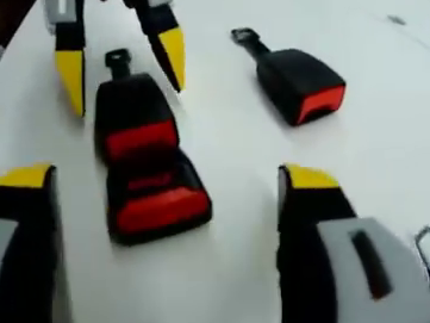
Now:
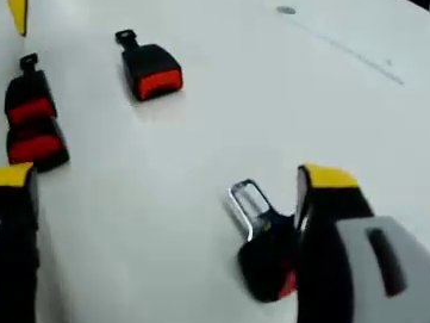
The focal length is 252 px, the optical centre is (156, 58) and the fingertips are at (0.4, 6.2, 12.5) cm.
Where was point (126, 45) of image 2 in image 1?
[252, 48]
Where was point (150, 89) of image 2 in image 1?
[311, 109]
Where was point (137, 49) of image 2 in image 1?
[271, 54]
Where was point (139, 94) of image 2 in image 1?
[295, 114]
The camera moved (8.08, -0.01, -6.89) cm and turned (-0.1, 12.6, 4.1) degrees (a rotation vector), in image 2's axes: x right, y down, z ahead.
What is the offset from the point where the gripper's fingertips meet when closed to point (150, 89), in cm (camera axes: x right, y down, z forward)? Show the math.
Match in image 1: (311, 109)
Lens distortion: too large to triangulate
Estimated depth ≈ 23.9 cm
Right of the camera = (x − centre x) × depth / focal length = (150 − 156) × 23.9 / 252 = -0.6 cm
Down from the camera = (y − centre y) × depth / focal length = (89 − 58) × 23.9 / 252 = 2.9 cm
Offset = (right, down, depth) − fingertips = (-0.6, 2.9, 23.9) − (0.4, 6.2, 12.5) = (-1.0, -3.3, 11.4) cm
Is that point where the fingertips would close? no
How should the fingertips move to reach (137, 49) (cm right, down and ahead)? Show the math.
Match in image 1: (271, 54)
Lens distortion: too large to triangulate
Estimated depth ≈ 28.1 cm
Right of the camera = (x − centre x) × depth / focal length = (137 − 156) × 28.1 / 252 = -2.1 cm
Down from the camera = (y − centre y) × depth / focal length = (49 − 58) × 28.1 / 252 = -1.0 cm
Offset = (right, down, depth) − fingertips = (-2.1, -1.0, 28.1) − (0.4, 6.2, 12.5) = (-2.5, -7.2, 15.6) cm
Is that point where the fingertips would close? no
